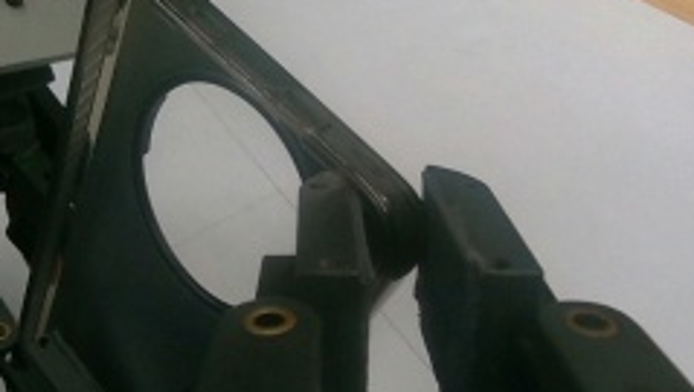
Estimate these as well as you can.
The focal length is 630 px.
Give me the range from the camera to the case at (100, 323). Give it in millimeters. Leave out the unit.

164

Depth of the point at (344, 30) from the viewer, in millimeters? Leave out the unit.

451

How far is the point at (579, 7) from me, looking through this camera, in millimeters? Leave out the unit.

449

